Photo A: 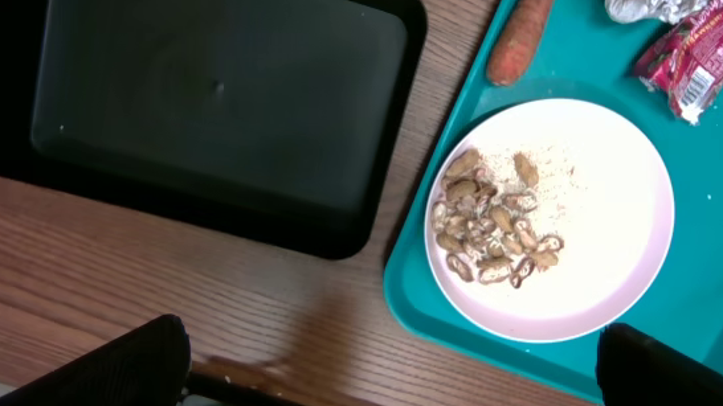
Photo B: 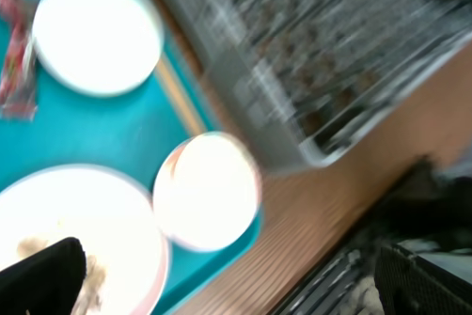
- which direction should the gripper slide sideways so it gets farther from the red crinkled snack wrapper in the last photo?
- right
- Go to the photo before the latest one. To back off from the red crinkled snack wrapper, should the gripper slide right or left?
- left
